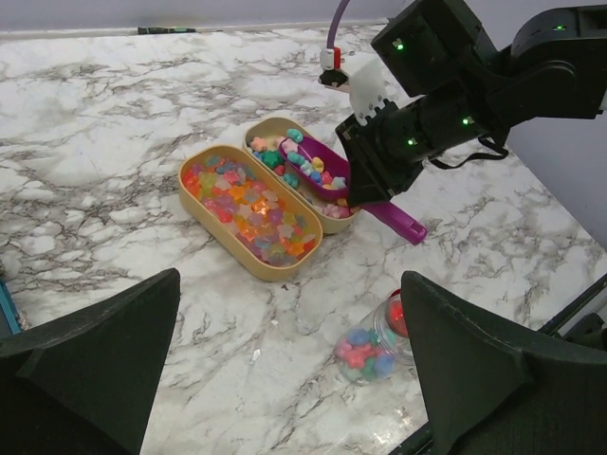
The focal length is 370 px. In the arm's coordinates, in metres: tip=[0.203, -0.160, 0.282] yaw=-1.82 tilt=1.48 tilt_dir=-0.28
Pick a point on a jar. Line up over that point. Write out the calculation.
Jar: at (374, 350)
Going straight down, the gripper lands at: (222, 400)
Gap right in the picture ≈ 0.144 m
Gap up in the picture ≈ 0.046 m
Picture right, in the arm's axes = (cos(yaw), sin(yaw)) = (cos(-1.82), sin(-1.82)) = (-0.247, -0.969)
Picture up, in the arm's axes = (-sin(yaw), cos(yaw)) = (0.969, -0.247)
Move = gap right * picture right + gap up * picture up = 0.144 * (-0.247, -0.969) + 0.046 * (0.969, -0.247) = (0.009, -0.151) m
New position = tip + move = (0.203, -0.160) + (0.009, -0.151) = (0.212, -0.311) m
Length of the move = sqrt(0.009^2 + (-0.151)^2) = 0.151 m
Already lined up (within 0.02 m)? 0.151 >= 0.02, so no
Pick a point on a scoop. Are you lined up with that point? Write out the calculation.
Scoop: at (386, 212)
Going straight down, the gripper lands at: (222, 400)
Gap right in the picture ≈ 0.167 m
Gap up in the picture ≈ 0.209 m
Picture right, in the arm's axes = (cos(yaw), sin(yaw)) = (cos(-1.82), sin(-1.82)) = (-0.247, -0.969)
Picture up, in the arm's axes = (-sin(yaw), cos(yaw)) = (0.969, -0.247)
Move = gap right * picture right + gap up * picture up = 0.167 * (-0.247, -0.969) + 0.209 * (0.969, -0.247) = (0.161, -0.213) m
New position = tip + move = (0.203, -0.160) + (0.161, -0.213) = (0.364, -0.373) m
Length of the move = sqrt(0.161^2 + (-0.213)^2) = 0.267 m
Lined up (within 0.02 m)? 0.267 >= 0.02, so no
